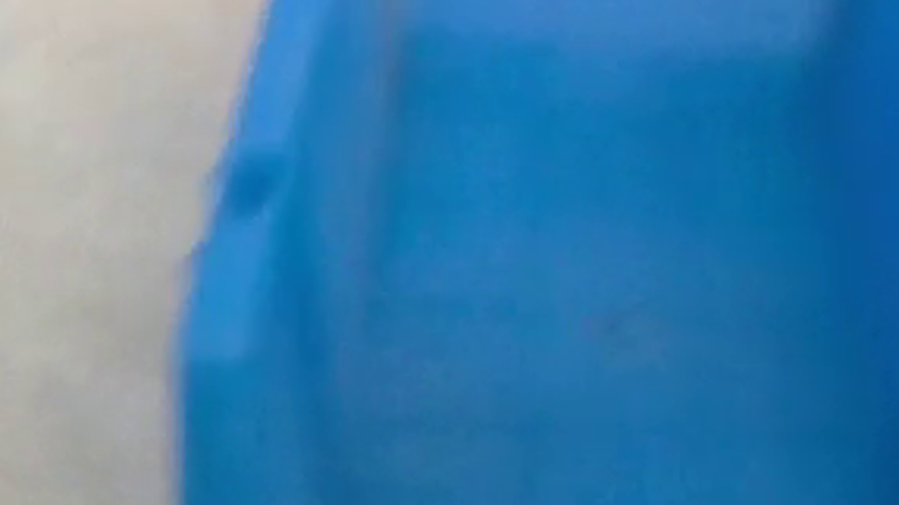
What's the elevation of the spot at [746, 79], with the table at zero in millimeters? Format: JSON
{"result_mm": 0}
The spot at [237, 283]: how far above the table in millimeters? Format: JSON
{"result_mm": 112}
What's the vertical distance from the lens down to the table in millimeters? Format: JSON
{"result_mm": 260}
